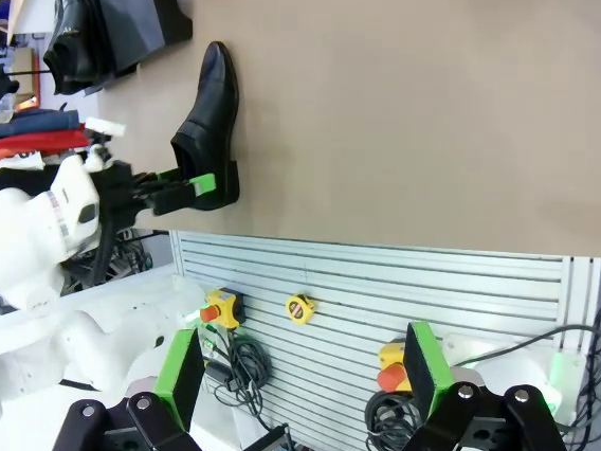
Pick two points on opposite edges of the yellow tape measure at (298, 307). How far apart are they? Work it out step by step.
True size ≈ 5.6 cm
Opposite edges: (289, 299), (309, 317)
Size in the image = √((309 − 289)² + (317 − 299)²) = 27 px
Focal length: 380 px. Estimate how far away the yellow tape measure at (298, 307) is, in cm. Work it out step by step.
Distance from the camera = focal length × true size ÷ size in the image = 380 × 5.6 ÷ 27 = 78.8 cm
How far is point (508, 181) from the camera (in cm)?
35.8
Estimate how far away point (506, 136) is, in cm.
34.8
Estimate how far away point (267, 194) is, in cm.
59.2
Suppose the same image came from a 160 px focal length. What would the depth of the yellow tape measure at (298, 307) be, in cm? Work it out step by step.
Distance from the camera = focal length × true size ÷ size in the image = 160 × 5.6 ÷ 27 = 33.2 cm
